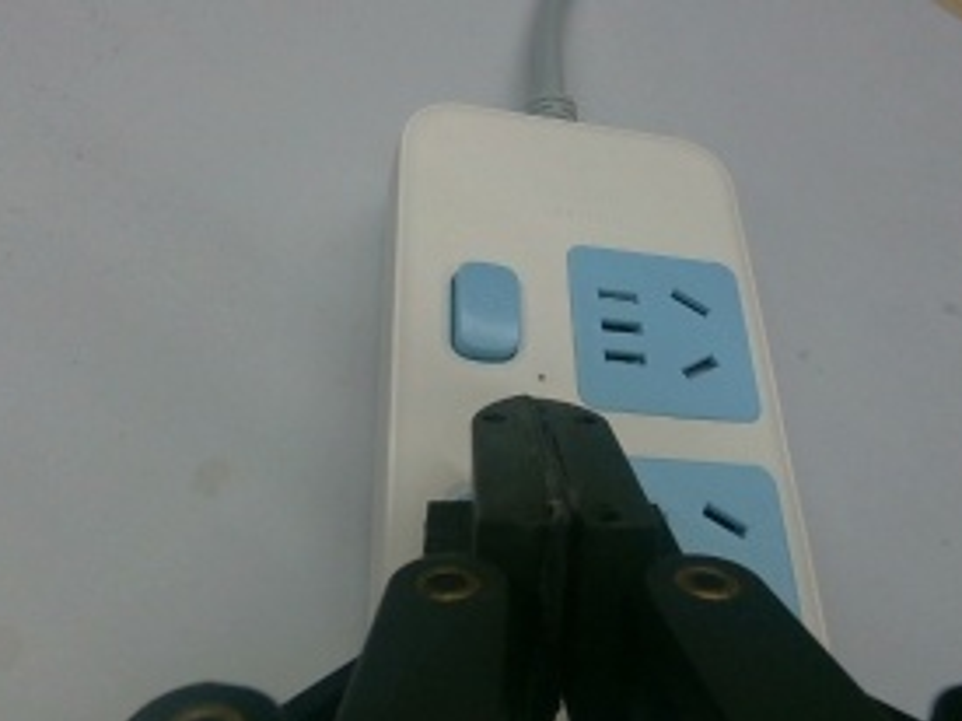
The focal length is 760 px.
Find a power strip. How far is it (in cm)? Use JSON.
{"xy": [568, 351], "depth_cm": 13.2}
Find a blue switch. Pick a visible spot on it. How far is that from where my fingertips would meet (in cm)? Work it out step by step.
Where the fingertips would meet: pixel (527, 463), depth ≈ 11.2 cm
Blue switch: pixel (484, 309), depth ≈ 12.9 cm
Ahead = object depth - fingertip depth = 12.9 - 11.2 = 1.7 cm
Right of the fingertips ≈ -0.6 cm
Down from the fingertips ≈ -2.5 cm
Total distance = sqrt(ahead^2 + right^2 + down^2) = sqrt(1.7^2 + (-0.6)^2 + (-2.5)^2) = 3.1 cm
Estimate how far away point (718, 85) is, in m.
0.22
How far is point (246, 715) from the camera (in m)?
0.06
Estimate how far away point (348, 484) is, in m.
0.14
